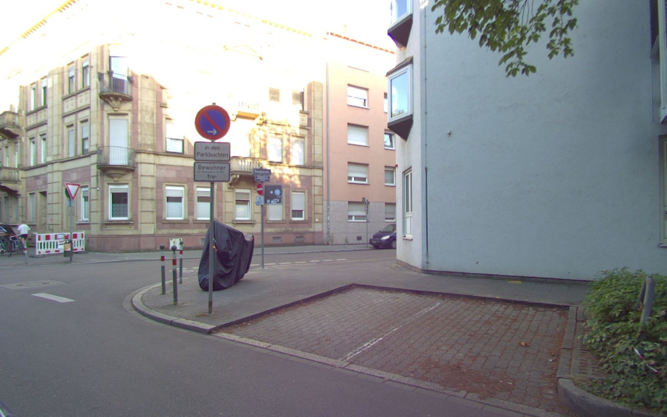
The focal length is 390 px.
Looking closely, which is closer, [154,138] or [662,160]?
[662,160]

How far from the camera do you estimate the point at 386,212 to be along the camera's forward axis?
30134mm

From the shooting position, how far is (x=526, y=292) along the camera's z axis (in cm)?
797

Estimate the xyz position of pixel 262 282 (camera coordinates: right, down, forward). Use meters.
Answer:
(-1.79, 1.81, 9.78)

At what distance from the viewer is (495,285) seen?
8.73 m

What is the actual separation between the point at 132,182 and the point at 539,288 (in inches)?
736

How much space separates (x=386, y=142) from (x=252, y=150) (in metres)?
12.9

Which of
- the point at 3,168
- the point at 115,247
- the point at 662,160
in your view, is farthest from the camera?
the point at 3,168

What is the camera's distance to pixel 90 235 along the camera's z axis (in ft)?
65.6

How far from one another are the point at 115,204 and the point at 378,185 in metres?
17.8

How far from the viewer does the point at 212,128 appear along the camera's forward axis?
6.34m

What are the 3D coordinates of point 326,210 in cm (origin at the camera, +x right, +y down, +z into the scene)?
(-46, 11, 2664)

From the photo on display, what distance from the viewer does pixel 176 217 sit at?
2120 centimetres

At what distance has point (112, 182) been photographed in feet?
63.8

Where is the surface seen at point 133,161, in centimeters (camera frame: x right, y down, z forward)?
(-1033, -236, 1980)

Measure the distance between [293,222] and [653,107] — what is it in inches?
761

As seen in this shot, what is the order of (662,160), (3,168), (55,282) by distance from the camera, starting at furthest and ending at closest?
(3,168), (55,282), (662,160)

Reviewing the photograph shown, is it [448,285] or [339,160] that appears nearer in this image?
[448,285]

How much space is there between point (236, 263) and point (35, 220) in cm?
2251

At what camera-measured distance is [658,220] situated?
8.03 metres

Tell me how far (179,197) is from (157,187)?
4.16 ft

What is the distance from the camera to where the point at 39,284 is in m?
9.67

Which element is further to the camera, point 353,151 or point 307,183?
point 353,151
